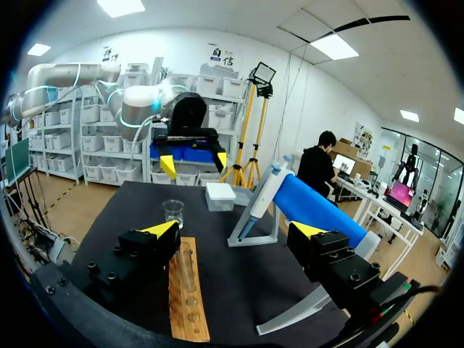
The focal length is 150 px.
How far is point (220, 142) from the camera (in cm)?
239.0
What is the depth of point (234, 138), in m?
2.319
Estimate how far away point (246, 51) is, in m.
1.953
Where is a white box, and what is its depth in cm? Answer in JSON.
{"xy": [221, 197], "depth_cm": 57.4}
